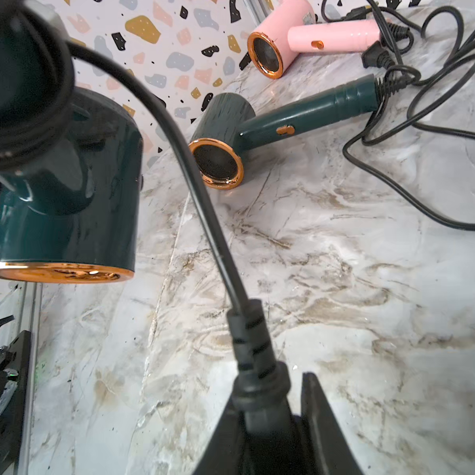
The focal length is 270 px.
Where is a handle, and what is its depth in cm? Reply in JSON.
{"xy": [350, 99], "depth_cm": 27.6}
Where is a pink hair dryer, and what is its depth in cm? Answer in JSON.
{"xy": [286, 35], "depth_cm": 43.2}
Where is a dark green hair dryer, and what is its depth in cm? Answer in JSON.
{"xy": [231, 132], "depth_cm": 32.2}
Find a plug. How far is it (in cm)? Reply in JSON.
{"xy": [376, 58], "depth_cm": 33.4}
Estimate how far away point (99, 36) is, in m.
0.506
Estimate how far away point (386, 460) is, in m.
0.143
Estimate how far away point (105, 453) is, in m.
0.233
